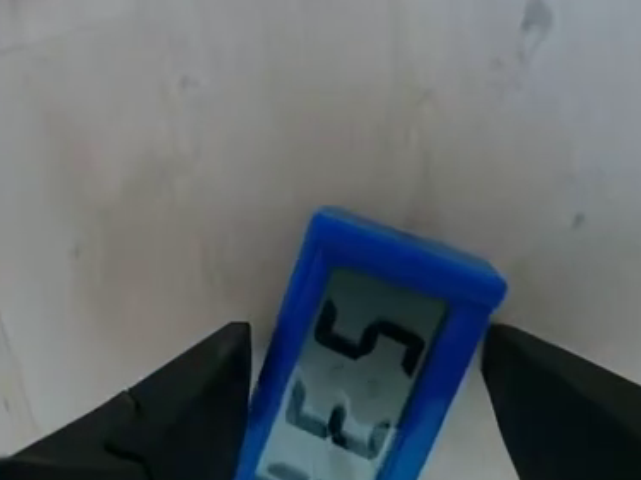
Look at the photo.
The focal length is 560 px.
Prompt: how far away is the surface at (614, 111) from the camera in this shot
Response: 3.7 inches from the camera.

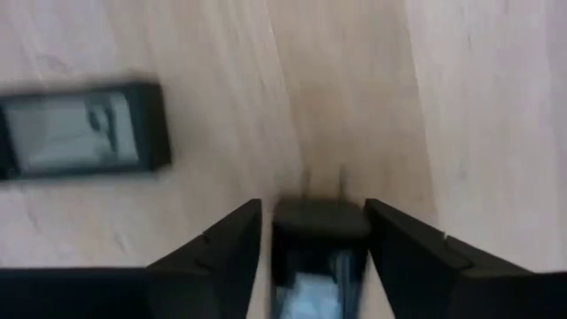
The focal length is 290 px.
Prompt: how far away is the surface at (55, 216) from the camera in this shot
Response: 4.7 inches from the camera.

